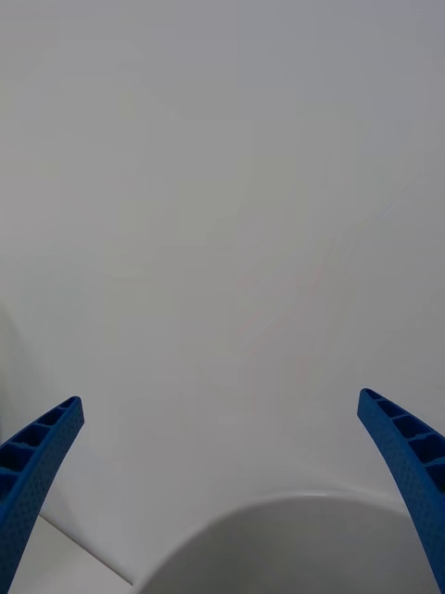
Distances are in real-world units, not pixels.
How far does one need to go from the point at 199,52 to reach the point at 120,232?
154 millimetres

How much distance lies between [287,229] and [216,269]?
2.47 inches

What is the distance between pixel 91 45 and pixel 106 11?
0.028 meters

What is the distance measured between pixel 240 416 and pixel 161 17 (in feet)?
0.954

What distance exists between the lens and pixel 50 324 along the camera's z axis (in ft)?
1.489

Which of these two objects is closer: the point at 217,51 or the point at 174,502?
the point at 217,51

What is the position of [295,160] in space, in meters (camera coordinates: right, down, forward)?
(0.043, -0.080, 0.211)

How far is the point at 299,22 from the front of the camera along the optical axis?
0.195 metres

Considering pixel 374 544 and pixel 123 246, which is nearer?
pixel 374 544

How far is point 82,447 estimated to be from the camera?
484 millimetres

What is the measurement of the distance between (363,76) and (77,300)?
0.336 metres

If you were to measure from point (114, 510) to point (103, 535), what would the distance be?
0.078 metres

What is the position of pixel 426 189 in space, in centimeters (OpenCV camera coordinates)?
(10.1, -5.3, 17.7)

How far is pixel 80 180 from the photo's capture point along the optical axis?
345 mm

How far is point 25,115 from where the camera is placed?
1.249ft

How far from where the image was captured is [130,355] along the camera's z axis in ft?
1.171

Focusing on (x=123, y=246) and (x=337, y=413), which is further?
(x=123, y=246)

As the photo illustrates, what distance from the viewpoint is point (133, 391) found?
370 mm

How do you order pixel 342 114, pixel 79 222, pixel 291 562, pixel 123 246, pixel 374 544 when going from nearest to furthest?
pixel 342 114, pixel 374 544, pixel 291 562, pixel 123 246, pixel 79 222

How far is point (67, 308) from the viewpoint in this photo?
418 mm

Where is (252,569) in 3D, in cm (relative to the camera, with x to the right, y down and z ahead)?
(2.1, 18.1, 23.9)

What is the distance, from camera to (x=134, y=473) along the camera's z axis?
1.363 feet

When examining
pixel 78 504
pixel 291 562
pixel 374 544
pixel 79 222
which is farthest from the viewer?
pixel 78 504
